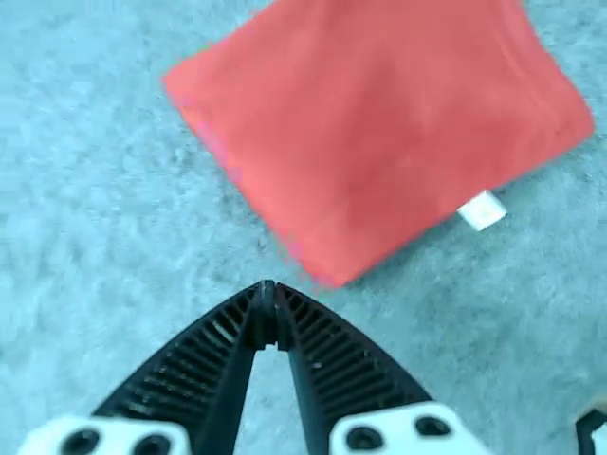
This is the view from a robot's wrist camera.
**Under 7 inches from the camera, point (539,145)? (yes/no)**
no

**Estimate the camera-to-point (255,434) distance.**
8.8 inches.

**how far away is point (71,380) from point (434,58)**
About 10.1 inches.

